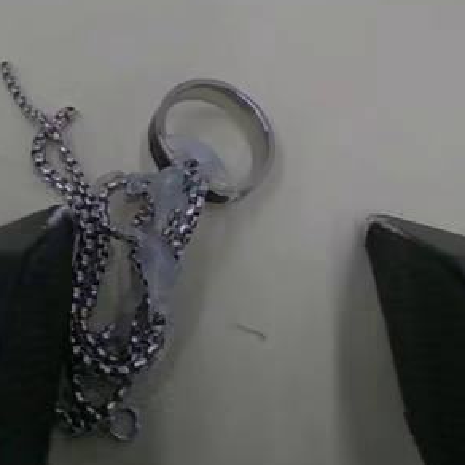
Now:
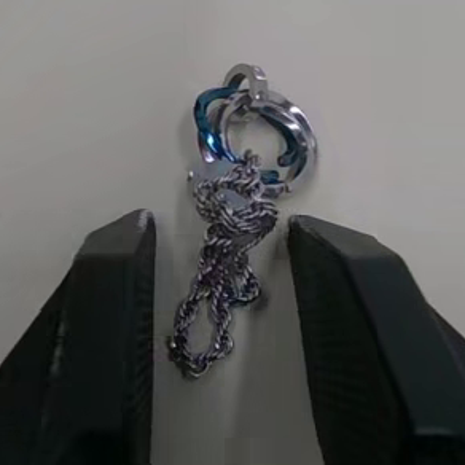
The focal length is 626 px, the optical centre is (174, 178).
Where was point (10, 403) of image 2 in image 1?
on the gripper
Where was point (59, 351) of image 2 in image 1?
on the gripper
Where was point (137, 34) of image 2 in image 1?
out of view
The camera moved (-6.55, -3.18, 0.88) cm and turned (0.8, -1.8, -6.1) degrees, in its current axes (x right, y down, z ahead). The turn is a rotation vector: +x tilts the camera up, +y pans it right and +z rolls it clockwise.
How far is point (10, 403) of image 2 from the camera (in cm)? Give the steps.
In image 1: it moves with the camera, so can't triangulate
Estimated depth: about 6.5 cm
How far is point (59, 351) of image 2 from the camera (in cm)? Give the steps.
In image 1: it moves with the camera, so can't triangulate
Estimated depth: about 6.6 cm
